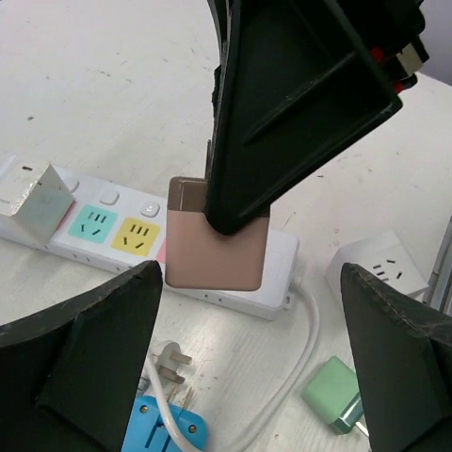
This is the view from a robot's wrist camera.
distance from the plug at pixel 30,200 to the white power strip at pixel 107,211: 7 cm.
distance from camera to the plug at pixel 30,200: 29 cm.
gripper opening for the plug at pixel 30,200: 6 cm.
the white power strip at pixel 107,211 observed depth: 34 cm.
